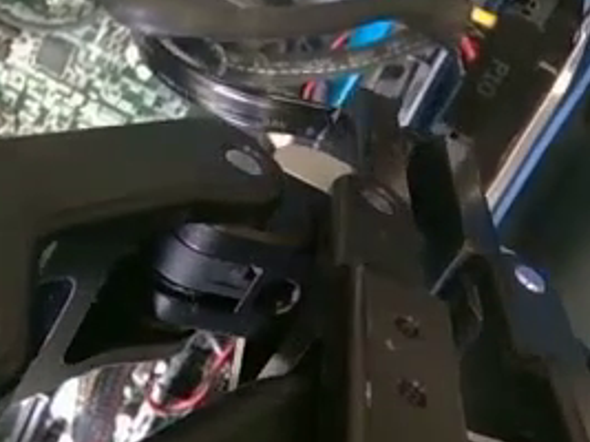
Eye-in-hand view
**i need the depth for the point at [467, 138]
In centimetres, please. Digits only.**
16.9

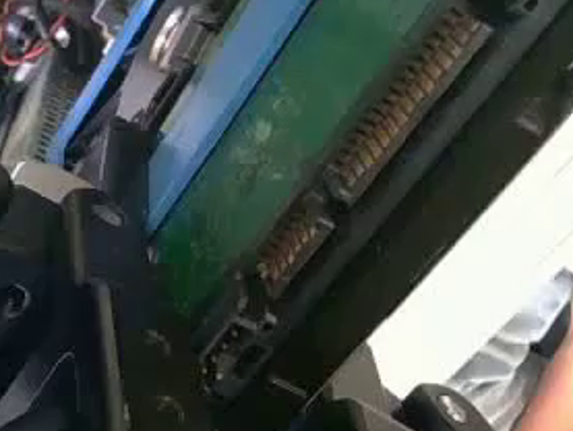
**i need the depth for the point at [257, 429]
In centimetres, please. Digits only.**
11.6

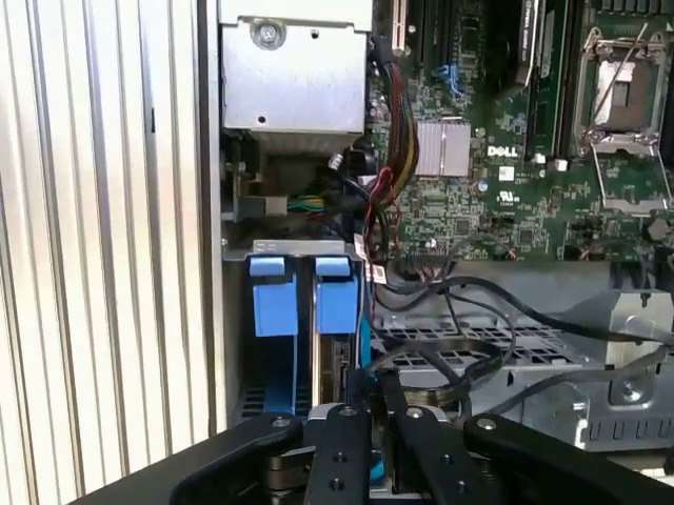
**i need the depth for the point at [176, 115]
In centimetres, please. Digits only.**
32.7

